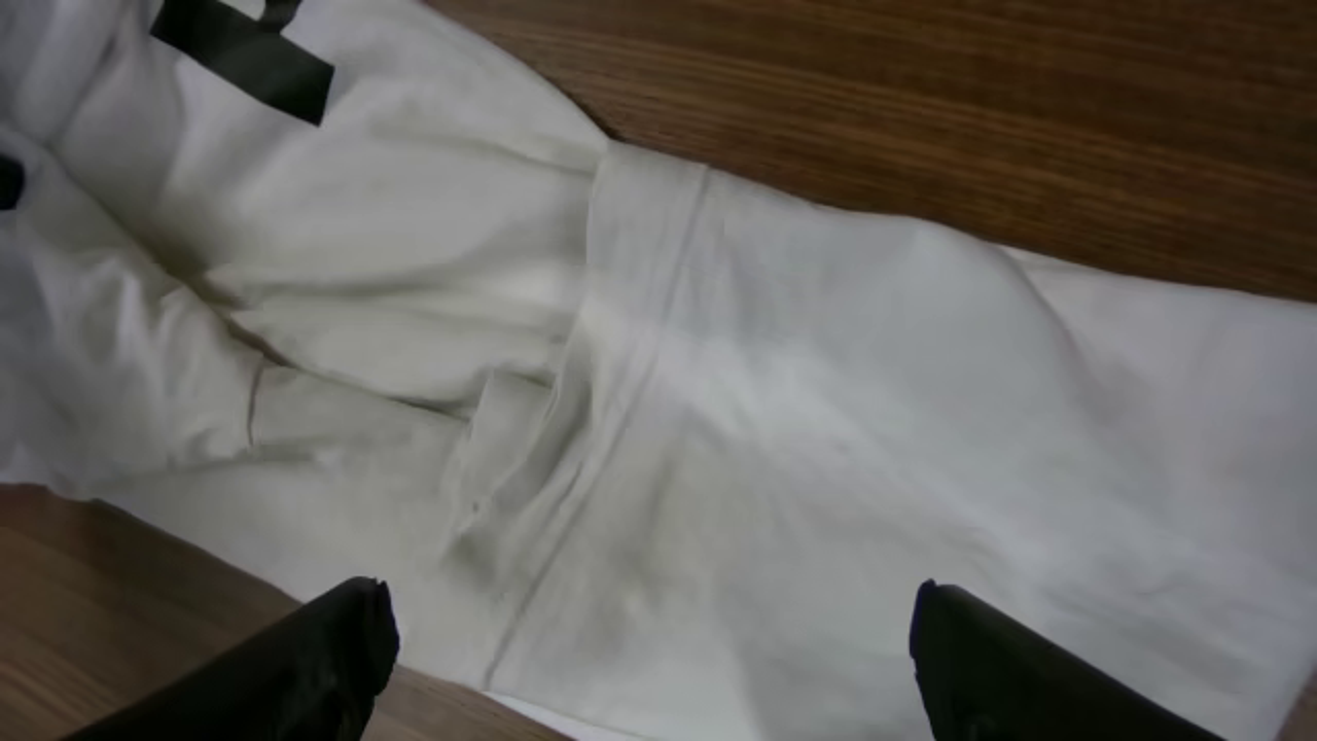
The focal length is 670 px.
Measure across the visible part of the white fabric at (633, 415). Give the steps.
Real size ≈ 17.1 cm
Opposite edges: (536, 702), (715, 173)
Size in the image = √((715 - 536)² + (702 - 173)²) = 558 px
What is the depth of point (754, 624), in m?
0.191
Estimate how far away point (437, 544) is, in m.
0.217
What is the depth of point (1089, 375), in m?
0.170
